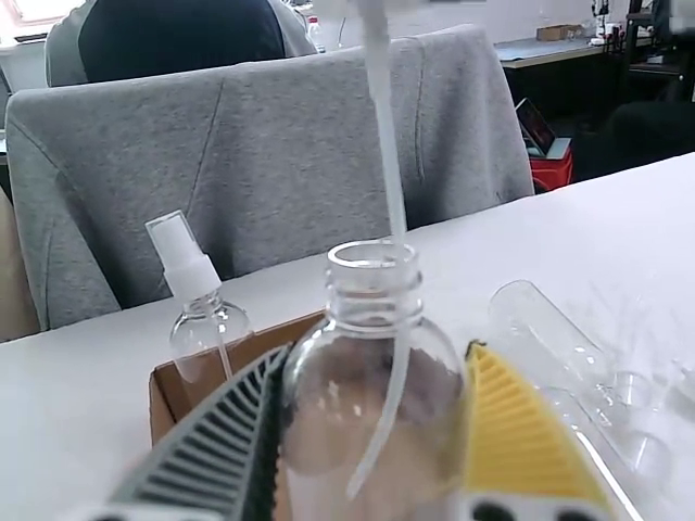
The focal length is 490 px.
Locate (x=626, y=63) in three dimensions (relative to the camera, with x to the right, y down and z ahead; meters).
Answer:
(0.954, -0.688, 1.699)

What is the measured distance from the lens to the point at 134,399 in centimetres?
39.5

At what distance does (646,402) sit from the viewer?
0.296 metres

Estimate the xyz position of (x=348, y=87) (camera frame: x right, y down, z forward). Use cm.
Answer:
(-0.2, -17.8, 49.8)

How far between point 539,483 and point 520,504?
0.012 metres

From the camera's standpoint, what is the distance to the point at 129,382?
41.6cm

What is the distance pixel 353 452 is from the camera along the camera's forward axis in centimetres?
10.5

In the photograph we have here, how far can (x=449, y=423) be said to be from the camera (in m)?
0.106

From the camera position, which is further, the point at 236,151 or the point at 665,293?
the point at 236,151

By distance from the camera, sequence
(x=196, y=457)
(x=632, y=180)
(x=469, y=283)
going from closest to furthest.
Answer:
(x=196, y=457) < (x=469, y=283) < (x=632, y=180)

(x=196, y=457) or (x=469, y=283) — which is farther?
(x=469, y=283)

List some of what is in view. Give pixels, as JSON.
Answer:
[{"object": "clear bottle", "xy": [368, 376]}]

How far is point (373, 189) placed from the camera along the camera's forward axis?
556 millimetres

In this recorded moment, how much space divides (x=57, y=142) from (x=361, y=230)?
31.8 cm

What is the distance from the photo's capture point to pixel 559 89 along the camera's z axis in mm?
2003

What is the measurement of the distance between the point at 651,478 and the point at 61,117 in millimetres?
523

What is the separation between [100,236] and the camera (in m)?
0.517

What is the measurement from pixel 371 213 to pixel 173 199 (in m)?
0.218
